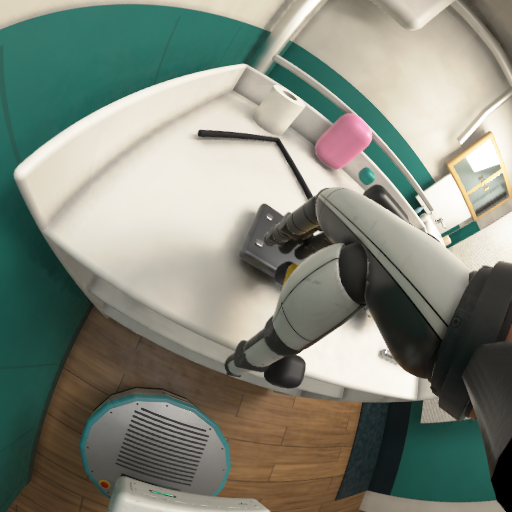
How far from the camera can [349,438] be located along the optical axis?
47.87 inches

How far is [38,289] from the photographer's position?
0.345m

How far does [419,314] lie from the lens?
6.1 cm

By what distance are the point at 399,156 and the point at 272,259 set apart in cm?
198.8

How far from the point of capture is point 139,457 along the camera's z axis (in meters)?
0.485

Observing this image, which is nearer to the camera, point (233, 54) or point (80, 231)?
point (80, 231)

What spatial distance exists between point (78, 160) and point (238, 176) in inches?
11.60

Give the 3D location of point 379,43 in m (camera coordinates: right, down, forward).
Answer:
(0.914, -1.573, 0.866)

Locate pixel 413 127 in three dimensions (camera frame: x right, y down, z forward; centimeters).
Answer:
(134.2, -109.5, 128.7)

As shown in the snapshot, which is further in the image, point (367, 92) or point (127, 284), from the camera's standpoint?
point (367, 92)

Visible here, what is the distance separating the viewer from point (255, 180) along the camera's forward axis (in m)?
0.436

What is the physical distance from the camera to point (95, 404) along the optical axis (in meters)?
0.656

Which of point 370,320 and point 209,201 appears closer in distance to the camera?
point 209,201

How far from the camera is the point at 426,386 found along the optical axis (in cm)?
44.5

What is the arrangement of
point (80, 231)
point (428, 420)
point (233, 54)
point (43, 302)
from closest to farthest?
1. point (80, 231)
2. point (43, 302)
3. point (233, 54)
4. point (428, 420)

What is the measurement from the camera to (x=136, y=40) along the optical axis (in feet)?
0.675

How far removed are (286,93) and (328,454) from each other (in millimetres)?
2080

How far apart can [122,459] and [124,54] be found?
117.1 cm

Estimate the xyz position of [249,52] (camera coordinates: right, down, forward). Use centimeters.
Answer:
(-3.0, -92.6, 68.6)

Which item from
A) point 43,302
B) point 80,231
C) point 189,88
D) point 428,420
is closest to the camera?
point 80,231

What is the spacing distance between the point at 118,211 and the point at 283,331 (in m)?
0.276

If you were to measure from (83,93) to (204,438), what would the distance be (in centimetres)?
109.7

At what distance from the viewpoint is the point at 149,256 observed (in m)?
0.265
